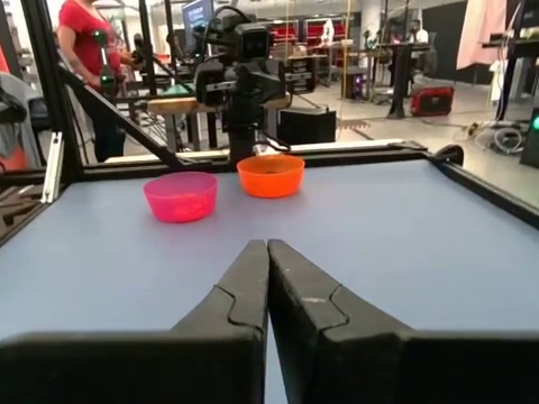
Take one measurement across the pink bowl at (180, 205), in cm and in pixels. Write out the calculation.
Real size ≈ 10.2 cm
Edges: (147, 201), (215, 193)
Apparent size = √((215 − 147)² + (201 − 193)²) = 68 px
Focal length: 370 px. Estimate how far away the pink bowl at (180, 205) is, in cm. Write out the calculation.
Depth = focal length × real size ÷ apparent size = 370 × 10.2 ÷ 68 = 55.5 cm
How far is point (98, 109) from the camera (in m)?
0.739
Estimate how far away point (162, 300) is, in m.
0.370
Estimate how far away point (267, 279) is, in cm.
8.0
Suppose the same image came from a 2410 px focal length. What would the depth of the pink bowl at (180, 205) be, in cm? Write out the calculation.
Depth = focal length × real size ÷ apparent size = 2410 × 10.2 ÷ 68 = 361.5 cm
